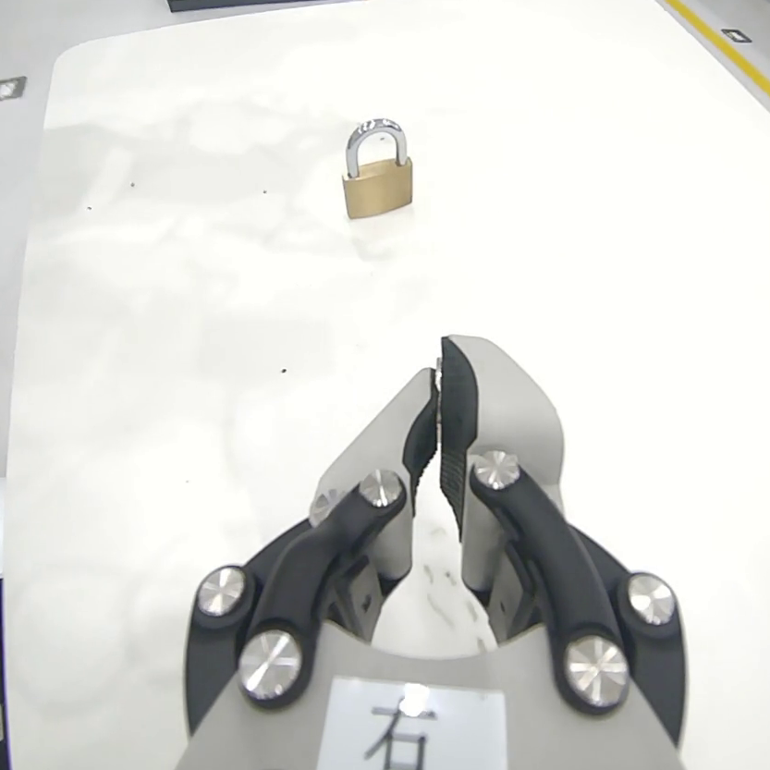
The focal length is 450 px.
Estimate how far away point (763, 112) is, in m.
0.37
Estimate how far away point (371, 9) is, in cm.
41.1
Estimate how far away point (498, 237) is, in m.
0.29
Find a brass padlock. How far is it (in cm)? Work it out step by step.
Position in the image: (381, 186)
Edges: (370, 120), (382, 212)
Span in pixels = sqrt((382 - 370)**2 + (212 - 120)**2) = 93 px
True span ~ 5.7 cm
Depth = focal length * true span / span in pixels = 450 * 5.7 / 93 = 27.6 cm
